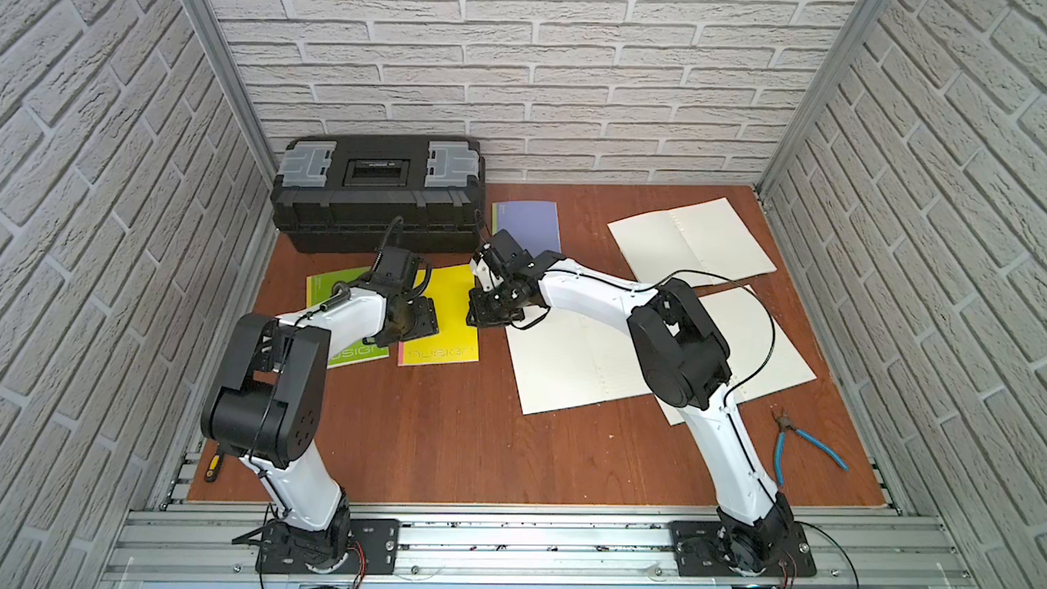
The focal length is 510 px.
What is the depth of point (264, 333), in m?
0.506
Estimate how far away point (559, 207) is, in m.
1.183
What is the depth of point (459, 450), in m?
0.849
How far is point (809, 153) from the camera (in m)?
1.113
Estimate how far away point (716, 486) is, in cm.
67.5
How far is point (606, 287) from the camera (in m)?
0.661
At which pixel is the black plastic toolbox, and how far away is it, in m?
(339, 193), 0.971 m
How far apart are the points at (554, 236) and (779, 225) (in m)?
0.562
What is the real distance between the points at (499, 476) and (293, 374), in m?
0.467
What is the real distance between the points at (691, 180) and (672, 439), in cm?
65.7
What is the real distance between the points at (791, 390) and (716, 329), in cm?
43.7
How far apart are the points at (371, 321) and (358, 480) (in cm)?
33.7
